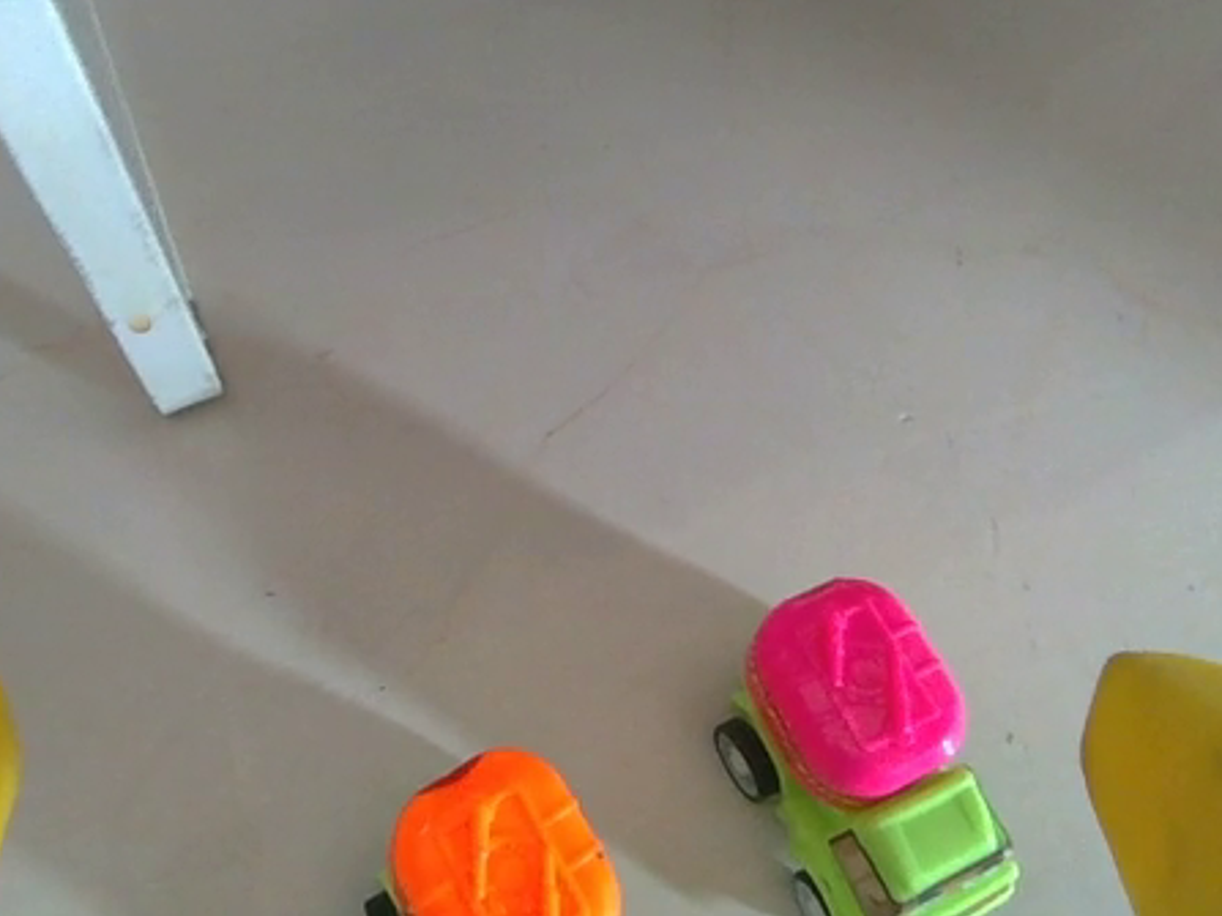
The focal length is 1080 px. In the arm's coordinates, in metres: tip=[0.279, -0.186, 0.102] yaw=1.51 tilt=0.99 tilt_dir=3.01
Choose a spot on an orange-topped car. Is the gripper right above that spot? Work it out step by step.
Orange-topped car: at (507, 898)
Spot straight below the gripper: (504, 789)
Error right in the image ≈ 0.001 m
Error up in the image ≈ -0.012 m
Image right, in the arm's axes = (cos(yaw), sin(yaw)) = (cos(1.51), sin(1.51)) = (0.061, 0.998)
Image up, in the arm's axes = (-sin(yaw), cos(yaw)) = (-0.998, 0.061)
Move = error right × image right + error up × image up = 0.001 × (0.061, 0.998) + (-0.012) × (-0.998, 0.061) = (0.012, 0.000) m
New position = tip + move = (0.279, -0.186) + (0.012, 0.000) = (0.291, -0.186) m
Length of the move = √(0.012² + 0.000²) = 0.012 m
Lined up (within 0.02 m)? 0.012 < 0.02, so yes
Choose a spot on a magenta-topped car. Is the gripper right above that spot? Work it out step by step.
Magenta-topped car: at (857, 712)
Spot straight below the gripper: (504, 789)
Error right in the image ≈ 0.049 m
Error up in the image ≈ 0.010 m
Image right, in the arm's axes = (cos(yaw), sin(yaw)) = (cos(1.51), sin(1.51)) = (0.061, 0.998)
Image up, in the arm's axes = (-sin(yaw), cos(yaw)) = (-0.998, 0.061)
Move = error right × image right + error up × image up = 0.049 × (0.061, 0.998) + 0.010 × (-0.998, 0.061) = (-0.007, 0.050) m
New position = tip + move = (0.279, -0.186) + (-0.007, 0.050) = (0.272, -0.136) m
Length of the move = √((-0.007)² + 0.050²) = 0.050 m
Lined up (within 0.02 m)? 0.050 ≥ 0.02, so no
